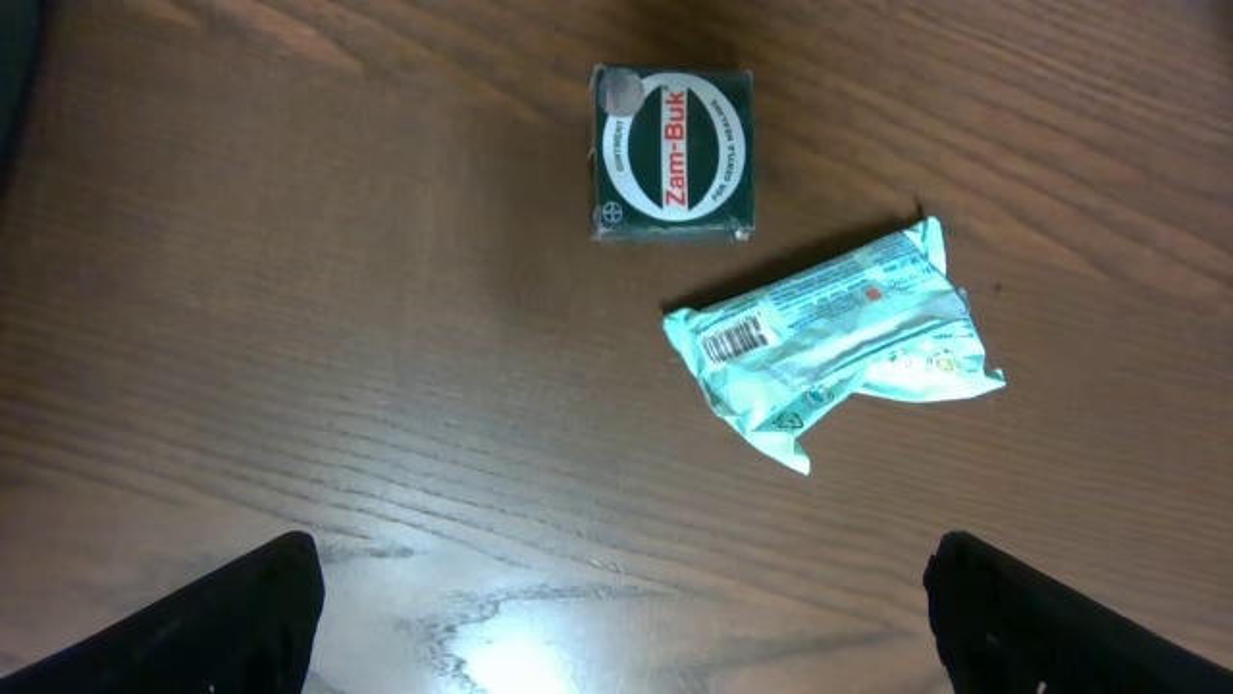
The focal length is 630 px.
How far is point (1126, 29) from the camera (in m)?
0.29
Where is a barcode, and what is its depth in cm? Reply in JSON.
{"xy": [738, 338], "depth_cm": 24.4}
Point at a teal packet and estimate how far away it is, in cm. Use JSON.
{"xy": [858, 326], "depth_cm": 24.0}
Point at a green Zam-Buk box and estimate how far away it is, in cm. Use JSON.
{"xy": [675, 114], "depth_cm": 23.8}
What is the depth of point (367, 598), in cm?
25.1
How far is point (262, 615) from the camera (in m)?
0.08
